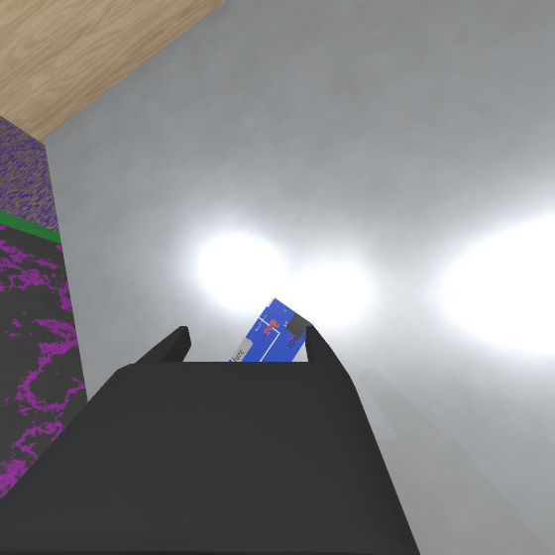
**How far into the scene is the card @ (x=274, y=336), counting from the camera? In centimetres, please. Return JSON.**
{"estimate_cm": 21.5}

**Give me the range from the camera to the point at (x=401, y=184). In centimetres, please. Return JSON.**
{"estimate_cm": 22.5}

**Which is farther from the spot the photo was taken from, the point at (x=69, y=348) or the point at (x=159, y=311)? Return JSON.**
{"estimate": "point at (x=69, y=348)"}

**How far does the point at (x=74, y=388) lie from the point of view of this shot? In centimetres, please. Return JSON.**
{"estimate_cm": 48.2}

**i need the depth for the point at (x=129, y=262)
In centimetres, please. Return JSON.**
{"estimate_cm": 29.0}

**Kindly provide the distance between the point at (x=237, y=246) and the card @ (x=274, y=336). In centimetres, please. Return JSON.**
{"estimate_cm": 11.7}

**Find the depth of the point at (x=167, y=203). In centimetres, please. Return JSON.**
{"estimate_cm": 30.2}

